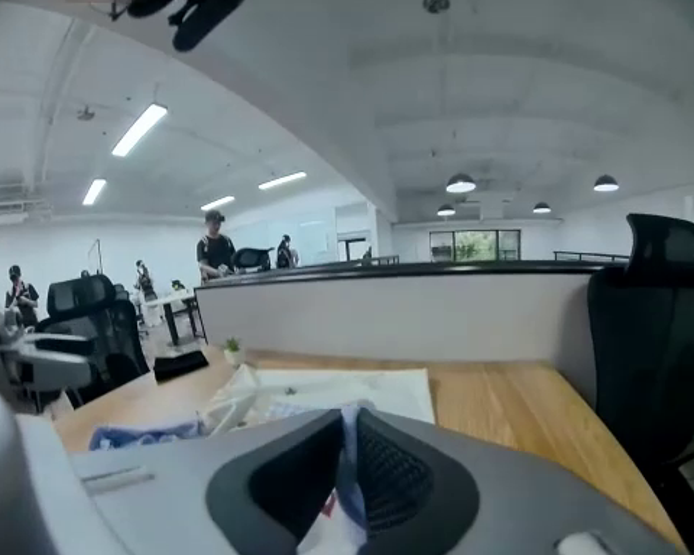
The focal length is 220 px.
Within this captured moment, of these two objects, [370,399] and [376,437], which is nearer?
[376,437]

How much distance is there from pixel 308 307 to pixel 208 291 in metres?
0.46

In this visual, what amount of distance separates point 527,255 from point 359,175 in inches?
198.66

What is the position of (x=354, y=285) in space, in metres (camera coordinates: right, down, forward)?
(0.022, 0.021, 0.600)

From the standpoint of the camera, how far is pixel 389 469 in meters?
0.07

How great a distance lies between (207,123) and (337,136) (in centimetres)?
248.9

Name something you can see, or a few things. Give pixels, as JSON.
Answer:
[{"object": "black office chair", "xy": [654, 331]}]

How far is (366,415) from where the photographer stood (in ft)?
0.29

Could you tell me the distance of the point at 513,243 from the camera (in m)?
4.99

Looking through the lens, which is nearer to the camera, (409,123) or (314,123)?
(314,123)

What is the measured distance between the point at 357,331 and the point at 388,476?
21.82 inches

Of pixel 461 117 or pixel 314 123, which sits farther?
pixel 461 117

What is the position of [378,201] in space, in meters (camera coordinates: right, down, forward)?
(0.601, -1.496, 4.226)

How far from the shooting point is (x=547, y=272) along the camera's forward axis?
0.44 m

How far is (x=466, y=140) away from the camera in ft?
11.93

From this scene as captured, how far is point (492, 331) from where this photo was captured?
1.625ft

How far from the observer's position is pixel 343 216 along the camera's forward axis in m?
5.11

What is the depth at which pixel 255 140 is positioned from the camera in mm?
3655
